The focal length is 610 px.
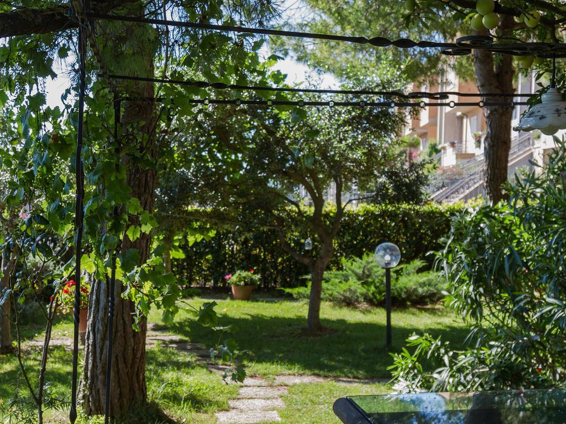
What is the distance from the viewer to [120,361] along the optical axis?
4605 mm

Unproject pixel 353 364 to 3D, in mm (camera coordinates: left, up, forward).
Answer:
(-801, -1730, 6926)

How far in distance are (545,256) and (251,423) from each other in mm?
2586

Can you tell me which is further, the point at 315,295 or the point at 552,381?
the point at 315,295

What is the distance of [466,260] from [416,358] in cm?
152

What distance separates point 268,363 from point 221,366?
0.53m

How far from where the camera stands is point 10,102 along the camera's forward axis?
11.7ft

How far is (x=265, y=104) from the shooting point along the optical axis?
326 centimetres

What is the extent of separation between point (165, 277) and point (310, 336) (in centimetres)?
609

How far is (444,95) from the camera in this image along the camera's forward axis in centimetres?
338

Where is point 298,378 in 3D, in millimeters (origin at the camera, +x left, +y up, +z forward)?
(-157, -1733, 6348)

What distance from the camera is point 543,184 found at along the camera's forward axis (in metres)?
4.91

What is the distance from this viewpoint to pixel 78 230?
2.25 meters

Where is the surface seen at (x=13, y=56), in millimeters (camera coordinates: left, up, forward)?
(1225, 706, 2818)

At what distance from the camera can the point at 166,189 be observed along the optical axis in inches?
304

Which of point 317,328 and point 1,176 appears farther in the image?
point 317,328

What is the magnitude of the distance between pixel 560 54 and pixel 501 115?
5.54 m

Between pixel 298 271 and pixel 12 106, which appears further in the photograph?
pixel 298 271

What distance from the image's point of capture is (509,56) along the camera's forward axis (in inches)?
293

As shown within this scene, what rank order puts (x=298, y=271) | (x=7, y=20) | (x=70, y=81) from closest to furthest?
(x=7, y=20)
(x=70, y=81)
(x=298, y=271)

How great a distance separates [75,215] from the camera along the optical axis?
2.48 meters

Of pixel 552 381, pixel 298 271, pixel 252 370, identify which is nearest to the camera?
pixel 552 381

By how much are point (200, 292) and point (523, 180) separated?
7998 mm
